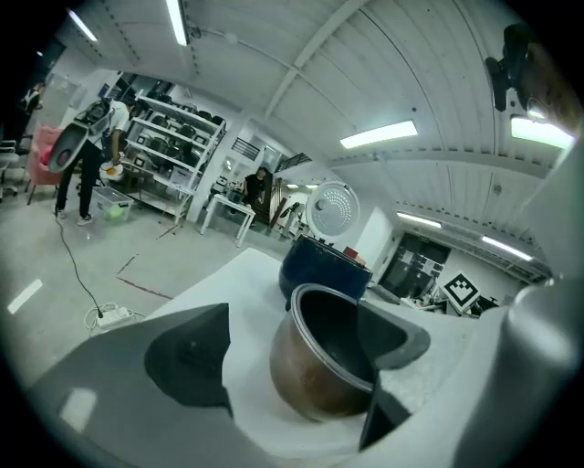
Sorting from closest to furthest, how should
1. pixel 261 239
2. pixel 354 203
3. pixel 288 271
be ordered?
pixel 288 271, pixel 354 203, pixel 261 239

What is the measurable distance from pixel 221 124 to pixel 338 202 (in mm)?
2754

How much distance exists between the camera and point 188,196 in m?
2.252

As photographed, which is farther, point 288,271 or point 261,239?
point 261,239

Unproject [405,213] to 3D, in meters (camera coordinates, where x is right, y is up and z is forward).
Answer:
(2.917, 0.597, 2.952)

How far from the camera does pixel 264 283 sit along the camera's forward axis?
459mm

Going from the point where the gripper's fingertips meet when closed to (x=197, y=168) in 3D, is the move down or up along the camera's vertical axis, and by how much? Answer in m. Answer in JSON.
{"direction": "up", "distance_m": 1.260}

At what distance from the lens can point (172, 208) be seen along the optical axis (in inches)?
81.17

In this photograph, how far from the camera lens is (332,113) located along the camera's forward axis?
1.865 metres

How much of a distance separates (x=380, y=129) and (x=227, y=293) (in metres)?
2.120

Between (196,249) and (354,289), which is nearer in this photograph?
(354,289)

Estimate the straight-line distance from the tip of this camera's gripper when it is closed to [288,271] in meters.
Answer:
0.282

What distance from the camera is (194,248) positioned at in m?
1.781

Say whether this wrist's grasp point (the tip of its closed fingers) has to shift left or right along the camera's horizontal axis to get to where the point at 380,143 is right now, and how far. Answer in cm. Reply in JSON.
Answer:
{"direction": "right", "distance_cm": 155.4}

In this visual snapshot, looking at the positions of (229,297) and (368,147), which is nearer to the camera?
(229,297)

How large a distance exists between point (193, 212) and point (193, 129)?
1705 mm

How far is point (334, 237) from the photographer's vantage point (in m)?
0.602

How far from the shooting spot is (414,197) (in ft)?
8.729

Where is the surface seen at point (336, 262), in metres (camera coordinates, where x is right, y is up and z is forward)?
(0.112, -0.068, 0.341)

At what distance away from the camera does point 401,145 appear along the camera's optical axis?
164.8cm

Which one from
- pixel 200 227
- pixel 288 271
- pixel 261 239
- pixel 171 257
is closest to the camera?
pixel 288 271

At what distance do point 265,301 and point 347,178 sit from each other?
4255 millimetres

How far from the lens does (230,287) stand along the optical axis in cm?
34.7

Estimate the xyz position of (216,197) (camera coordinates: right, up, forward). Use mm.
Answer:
(-1374, 698, 2252)

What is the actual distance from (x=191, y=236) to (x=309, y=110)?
309.8 cm

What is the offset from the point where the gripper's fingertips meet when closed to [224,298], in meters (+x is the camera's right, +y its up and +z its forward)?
(-0.175, -0.097, 0.188)

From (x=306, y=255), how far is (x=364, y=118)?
2.530 meters
